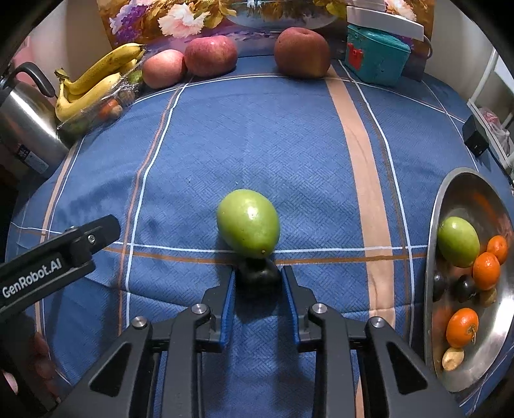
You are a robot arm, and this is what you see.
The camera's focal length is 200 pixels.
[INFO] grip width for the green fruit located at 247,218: 4.1 centimetres
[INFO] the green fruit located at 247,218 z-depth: 10.3 centimetres
